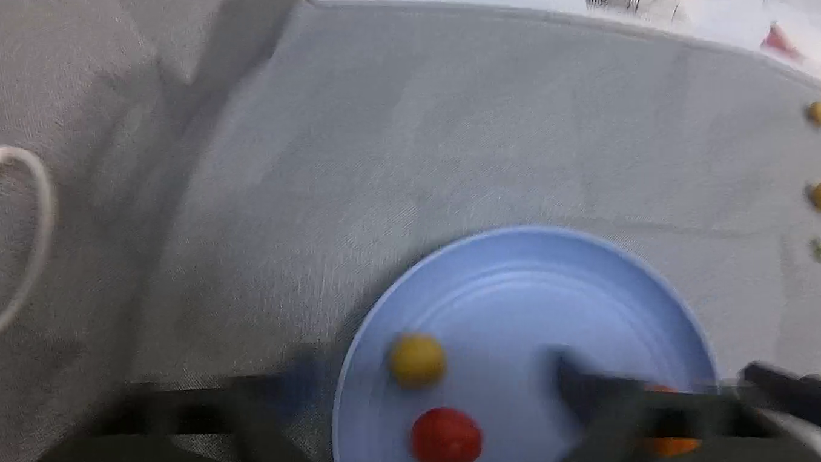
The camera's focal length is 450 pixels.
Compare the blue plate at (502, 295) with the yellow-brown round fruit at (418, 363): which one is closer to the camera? That would be the yellow-brown round fruit.
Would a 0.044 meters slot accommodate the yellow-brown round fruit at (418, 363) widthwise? yes
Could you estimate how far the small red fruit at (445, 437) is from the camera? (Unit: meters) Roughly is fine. It's 0.18 meters away.
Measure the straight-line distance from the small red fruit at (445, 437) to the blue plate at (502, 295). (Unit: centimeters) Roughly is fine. 8 centimeters
